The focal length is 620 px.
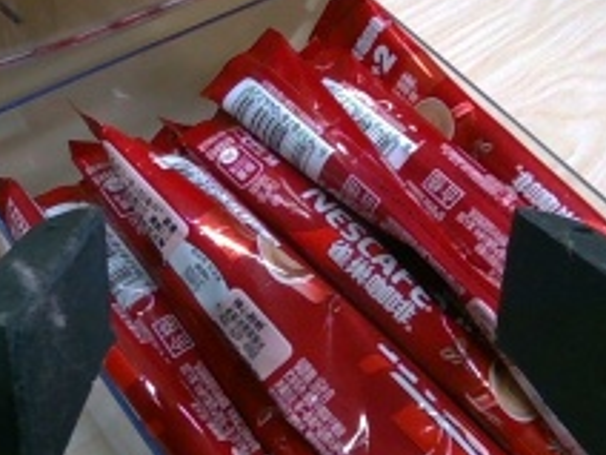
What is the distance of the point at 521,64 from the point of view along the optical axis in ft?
0.990

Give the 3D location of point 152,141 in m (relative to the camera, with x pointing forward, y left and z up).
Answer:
(0.162, 0.040, 0.023)

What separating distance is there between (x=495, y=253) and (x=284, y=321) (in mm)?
57

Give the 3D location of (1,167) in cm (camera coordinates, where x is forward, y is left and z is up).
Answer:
(13.8, 7.0, 1.4)

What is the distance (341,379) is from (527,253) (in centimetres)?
4.4

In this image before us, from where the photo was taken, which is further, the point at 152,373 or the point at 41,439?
the point at 152,373

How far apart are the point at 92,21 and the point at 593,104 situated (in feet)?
0.792

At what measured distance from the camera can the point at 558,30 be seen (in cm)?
32.2

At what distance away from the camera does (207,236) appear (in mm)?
119

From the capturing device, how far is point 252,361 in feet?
0.389

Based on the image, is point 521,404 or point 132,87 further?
point 132,87

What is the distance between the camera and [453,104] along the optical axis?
16.6 cm

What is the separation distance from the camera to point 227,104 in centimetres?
16.0

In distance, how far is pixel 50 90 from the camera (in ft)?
0.437

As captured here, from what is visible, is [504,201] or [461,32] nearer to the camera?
[504,201]

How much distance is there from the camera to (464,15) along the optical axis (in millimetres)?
320

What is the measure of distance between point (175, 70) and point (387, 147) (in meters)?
0.058

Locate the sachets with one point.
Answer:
[333, 293]
